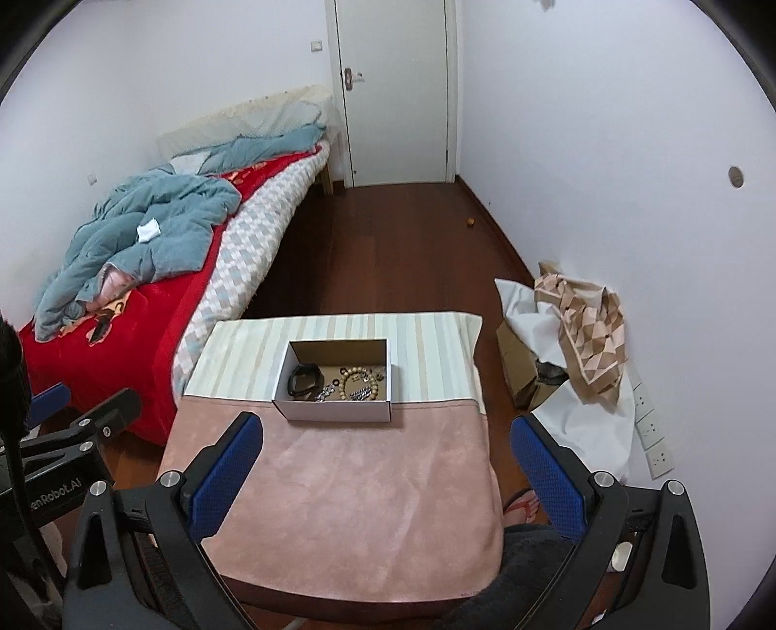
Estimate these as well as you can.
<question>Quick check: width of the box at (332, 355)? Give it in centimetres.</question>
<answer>about 14.1 centimetres</answer>
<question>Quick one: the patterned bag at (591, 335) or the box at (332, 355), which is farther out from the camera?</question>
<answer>the patterned bag</answer>
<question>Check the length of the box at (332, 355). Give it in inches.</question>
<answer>about 7.8 inches</answer>
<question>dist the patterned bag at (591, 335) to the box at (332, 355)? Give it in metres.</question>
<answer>about 0.711 metres</answer>
